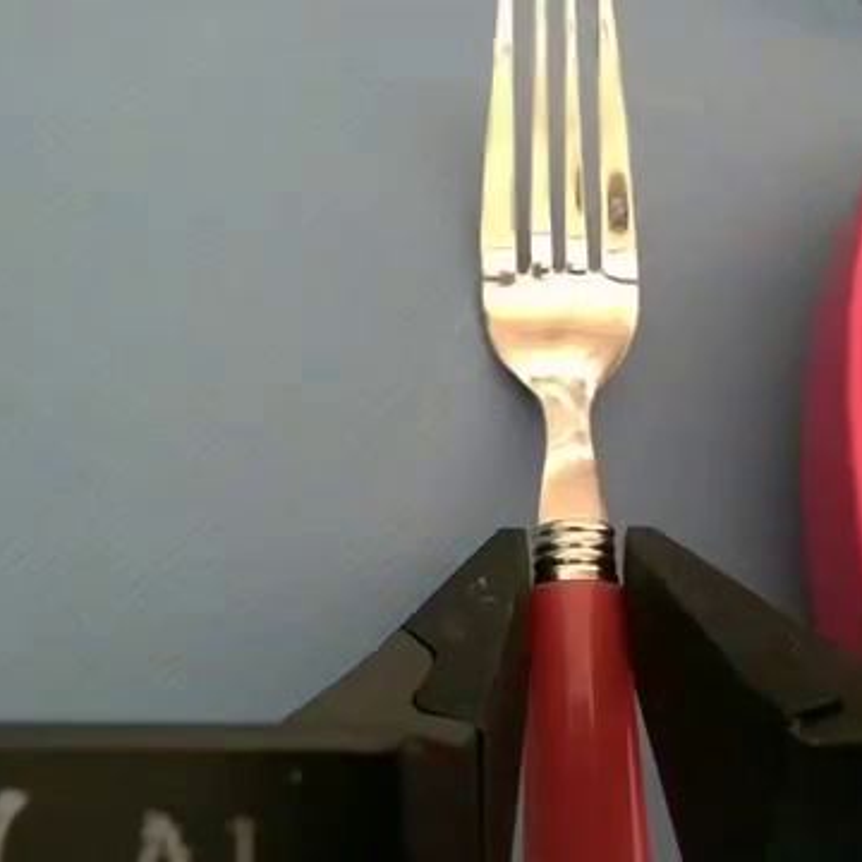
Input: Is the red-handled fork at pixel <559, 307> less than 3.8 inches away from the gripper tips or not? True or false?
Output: true
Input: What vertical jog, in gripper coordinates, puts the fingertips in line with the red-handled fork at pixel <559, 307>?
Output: up 1.3 inches
